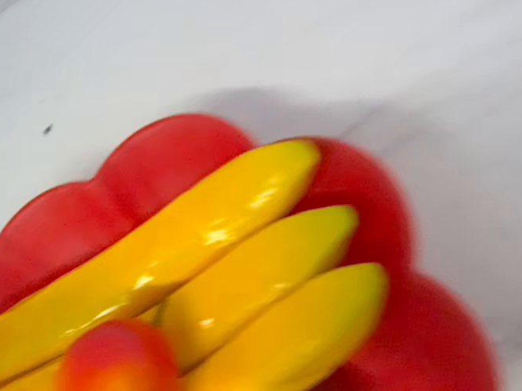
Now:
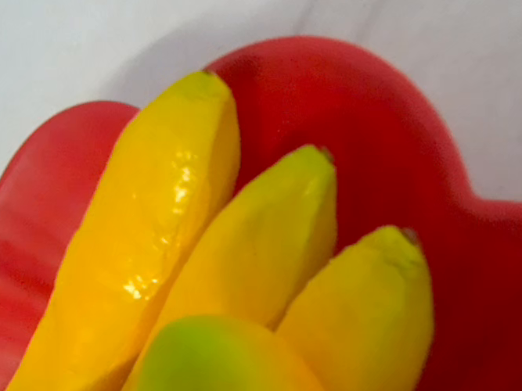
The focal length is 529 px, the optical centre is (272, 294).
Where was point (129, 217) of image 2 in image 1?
[228, 197]
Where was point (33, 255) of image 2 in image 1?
[132, 189]
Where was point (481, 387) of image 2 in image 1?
[382, 370]
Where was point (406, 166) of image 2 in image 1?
[388, 240]
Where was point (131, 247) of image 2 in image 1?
[221, 214]
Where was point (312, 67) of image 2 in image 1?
[359, 167]
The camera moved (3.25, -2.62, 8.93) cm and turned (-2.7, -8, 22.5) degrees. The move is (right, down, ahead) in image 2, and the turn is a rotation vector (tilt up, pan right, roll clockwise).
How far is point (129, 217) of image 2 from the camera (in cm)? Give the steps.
Same point in image 1: (228, 197)
Lens distortion: small, but non-square pixels can throw off triangulation
Depth ≈ 13.3 cm
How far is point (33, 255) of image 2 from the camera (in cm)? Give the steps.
Same point in image 1: (132, 189)
Lens distortion: small, but non-square pixels can throw off triangulation
Depth ≈ 18.0 cm
